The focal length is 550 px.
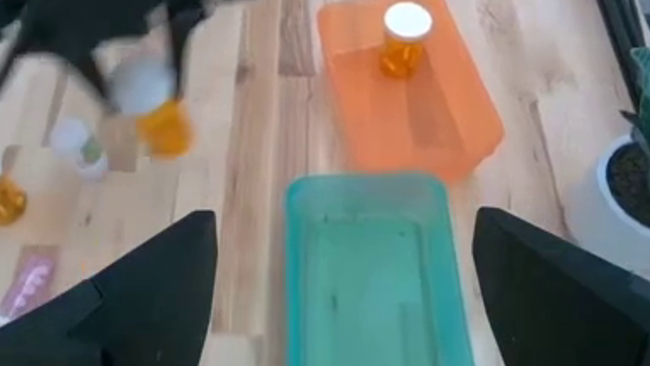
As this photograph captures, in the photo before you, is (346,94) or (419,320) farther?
(346,94)

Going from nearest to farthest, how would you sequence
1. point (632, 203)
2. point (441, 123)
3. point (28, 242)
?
point (632, 203) → point (28, 242) → point (441, 123)

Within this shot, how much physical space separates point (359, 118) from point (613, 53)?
11.55 inches

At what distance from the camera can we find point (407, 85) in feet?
1.874

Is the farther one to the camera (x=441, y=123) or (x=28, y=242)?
(x=441, y=123)

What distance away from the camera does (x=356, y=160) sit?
530 millimetres

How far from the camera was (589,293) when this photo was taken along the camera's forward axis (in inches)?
2.82

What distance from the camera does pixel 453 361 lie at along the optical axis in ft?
1.413

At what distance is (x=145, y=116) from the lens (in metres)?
0.365

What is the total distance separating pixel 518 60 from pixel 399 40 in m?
0.156

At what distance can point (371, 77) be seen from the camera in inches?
22.68

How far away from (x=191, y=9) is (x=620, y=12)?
0.512 m

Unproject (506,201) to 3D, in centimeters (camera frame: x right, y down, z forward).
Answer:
(16.6, 1.6, 51.8)

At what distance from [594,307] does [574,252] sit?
0.017m

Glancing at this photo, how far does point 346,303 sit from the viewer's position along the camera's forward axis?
0.469 metres

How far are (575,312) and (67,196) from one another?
1.665 feet

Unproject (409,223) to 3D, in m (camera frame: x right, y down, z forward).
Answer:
(0.075, 0.036, 0.502)

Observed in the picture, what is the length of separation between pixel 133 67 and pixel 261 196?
0.636 feet

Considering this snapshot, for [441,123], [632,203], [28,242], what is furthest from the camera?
[441,123]

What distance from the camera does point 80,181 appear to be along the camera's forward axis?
50.9cm

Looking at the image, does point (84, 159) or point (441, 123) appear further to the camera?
point (441, 123)

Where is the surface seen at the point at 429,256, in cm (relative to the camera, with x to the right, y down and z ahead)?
(8.9, 6.2, 48.4)

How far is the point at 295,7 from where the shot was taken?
62.0 cm
